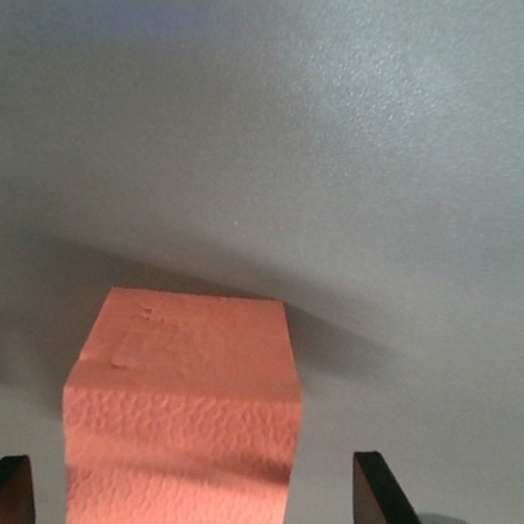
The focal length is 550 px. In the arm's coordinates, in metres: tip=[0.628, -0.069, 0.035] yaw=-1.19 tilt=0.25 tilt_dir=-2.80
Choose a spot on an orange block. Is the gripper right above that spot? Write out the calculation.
Orange block: pixel (182, 443)
Where the gripper would land: (194, 466)
Offset right in the image ≈ 0.000 m
Offset up in the image ≈ 0.029 m
Image right, in the arm's axes = (cos(yaw), sin(yaw)) = (cos(-1.19), sin(-1.19)) = (0.372, -0.928)
Image up, in the arm's axes = (-sin(yaw), cos(yaw)) = (0.928, 0.372)
Move = offset right × image right + offset up × image up = 0.000 × (0.372, -0.928) + 0.029 × (0.928, 0.372) = (0.027, 0.011) m
New position = tip + move = (0.628, -0.069) + (0.027, 0.011) = (0.655, -0.058) m
Distance to move = √(0.027² + 0.011²) = 0.029 m
Lined up (within 0.02 m)? 0.029 ≥ 0.02, so no
